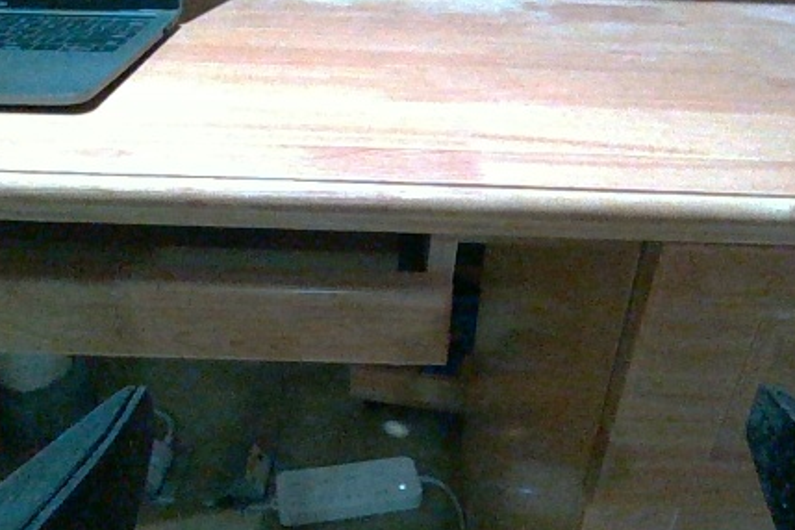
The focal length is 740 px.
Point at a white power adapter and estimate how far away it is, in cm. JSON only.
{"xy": [330, 499], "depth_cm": 105.1}
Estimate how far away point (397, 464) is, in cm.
108.9
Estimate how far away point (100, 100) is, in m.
0.42
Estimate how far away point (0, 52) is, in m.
0.48
